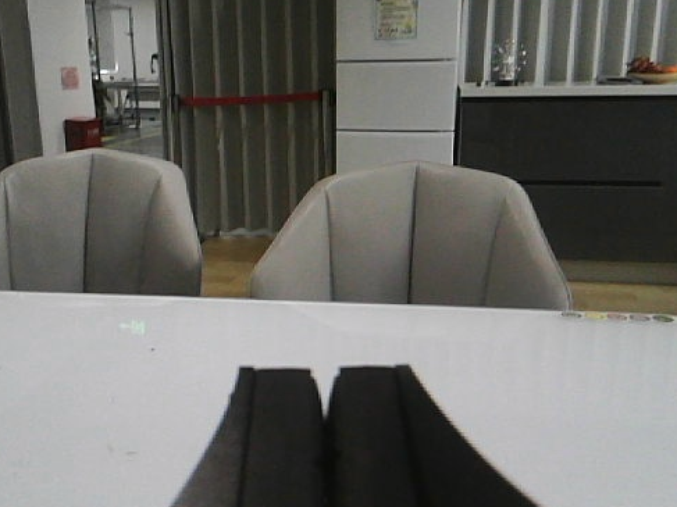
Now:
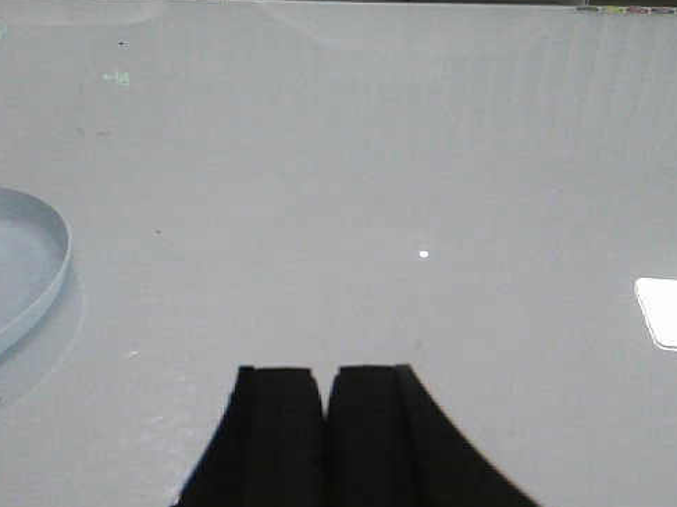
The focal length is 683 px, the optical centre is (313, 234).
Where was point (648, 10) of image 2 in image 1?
[627, 316]
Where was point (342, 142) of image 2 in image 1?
hidden
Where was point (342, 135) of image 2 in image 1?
hidden
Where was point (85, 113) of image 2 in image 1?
[115, 428]
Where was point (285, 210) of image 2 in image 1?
out of view
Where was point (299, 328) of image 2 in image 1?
out of view
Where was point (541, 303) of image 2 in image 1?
out of view
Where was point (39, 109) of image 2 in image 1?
[74, 423]
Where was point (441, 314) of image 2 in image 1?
out of view
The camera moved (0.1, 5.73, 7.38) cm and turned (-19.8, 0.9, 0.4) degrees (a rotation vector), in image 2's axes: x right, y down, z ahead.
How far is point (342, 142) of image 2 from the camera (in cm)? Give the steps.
Match in image 1: hidden, so can't triangulate
Estimated depth ≈ 53.5 cm
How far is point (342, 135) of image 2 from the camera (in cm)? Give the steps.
Match in image 1: hidden, so can't triangulate
Estimated depth ≈ 54.7 cm
